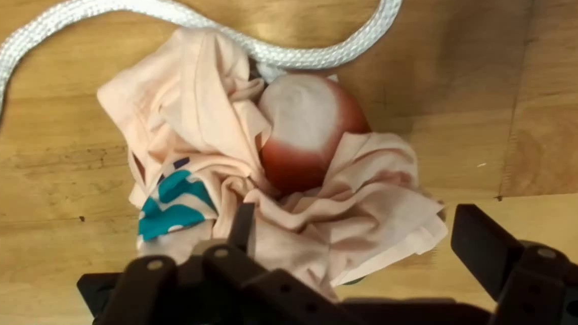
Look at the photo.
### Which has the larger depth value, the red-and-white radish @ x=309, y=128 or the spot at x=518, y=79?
spot at x=518, y=79

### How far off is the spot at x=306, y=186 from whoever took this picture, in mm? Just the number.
228

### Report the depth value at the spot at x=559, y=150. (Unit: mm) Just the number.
275

